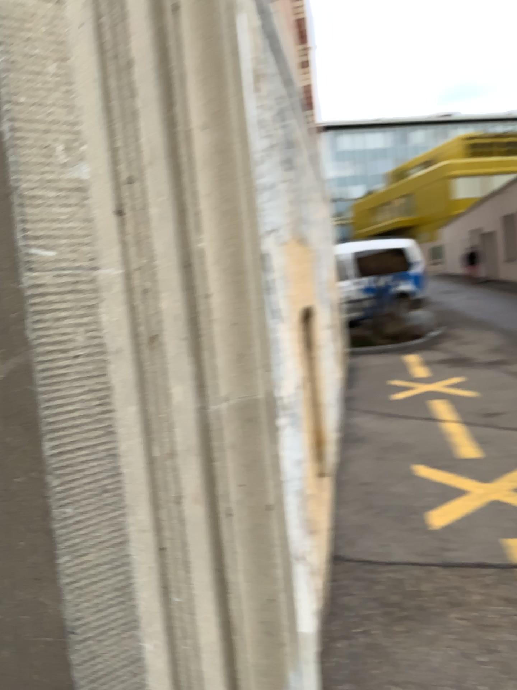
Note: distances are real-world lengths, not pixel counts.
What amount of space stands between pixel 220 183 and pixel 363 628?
2214 millimetres

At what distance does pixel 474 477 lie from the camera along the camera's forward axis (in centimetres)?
370

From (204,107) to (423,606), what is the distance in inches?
94.9

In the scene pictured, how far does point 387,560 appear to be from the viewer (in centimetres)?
277

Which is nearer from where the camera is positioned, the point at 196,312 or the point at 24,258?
the point at 24,258

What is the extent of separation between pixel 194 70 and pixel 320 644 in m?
2.18

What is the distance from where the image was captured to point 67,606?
0.36 meters

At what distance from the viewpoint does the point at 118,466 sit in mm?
380

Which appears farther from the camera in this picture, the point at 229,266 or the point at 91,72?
the point at 229,266

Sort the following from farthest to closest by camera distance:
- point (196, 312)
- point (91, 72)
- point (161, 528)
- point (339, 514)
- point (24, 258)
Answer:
1. point (339, 514)
2. point (196, 312)
3. point (161, 528)
4. point (91, 72)
5. point (24, 258)

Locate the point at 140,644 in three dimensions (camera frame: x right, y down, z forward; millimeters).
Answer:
(-78, 203, 382)

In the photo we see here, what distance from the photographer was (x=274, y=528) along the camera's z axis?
548mm

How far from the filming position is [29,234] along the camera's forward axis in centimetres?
34

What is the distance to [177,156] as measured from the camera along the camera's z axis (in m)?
0.48

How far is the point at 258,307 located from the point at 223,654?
0.30 metres

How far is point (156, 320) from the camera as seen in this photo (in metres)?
0.43

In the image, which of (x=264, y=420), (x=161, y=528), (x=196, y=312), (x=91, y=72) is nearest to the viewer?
(x=91, y=72)

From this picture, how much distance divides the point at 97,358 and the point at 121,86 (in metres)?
0.20

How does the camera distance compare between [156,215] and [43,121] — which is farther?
[156,215]

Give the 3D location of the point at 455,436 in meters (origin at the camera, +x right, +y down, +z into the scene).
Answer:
(1.56, 0.78, 4.55)

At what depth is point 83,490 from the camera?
14.3 inches

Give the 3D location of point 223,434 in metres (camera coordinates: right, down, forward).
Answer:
(-0.03, 0.09, 0.52)

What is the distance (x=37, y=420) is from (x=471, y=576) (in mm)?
2681
